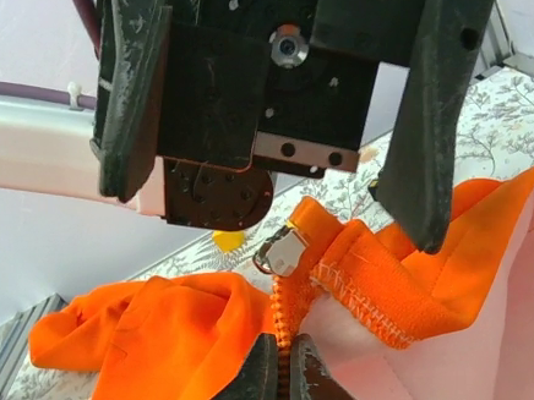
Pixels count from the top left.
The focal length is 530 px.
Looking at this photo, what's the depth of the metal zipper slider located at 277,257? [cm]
Around 13.1 centimeters
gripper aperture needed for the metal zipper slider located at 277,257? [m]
Around 0.013 meters
